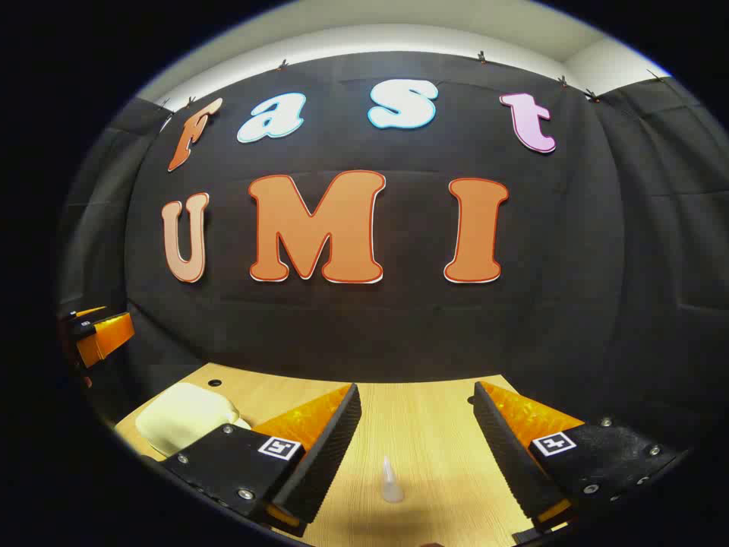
which one closer to camera, the spot at pixel (396, 98) or the spot at pixel (506, 340)? -> the spot at pixel (396, 98)
what is distance between the spot at pixel (367, 219) and the spot at pixel (396, 98)
Spell it out. -> forty centimetres
Can you tell how far the spot at pixel (510, 261) is from the camera? Spell it out. -> fifty-seven centimetres
Where along the depth axis is the spot at pixel (541, 248), counting from the camera? Spell it out. -> fifty-five centimetres
What's the range from the camera to the spot at pixel (367, 219)? Spell it out. -> fifty-seven centimetres
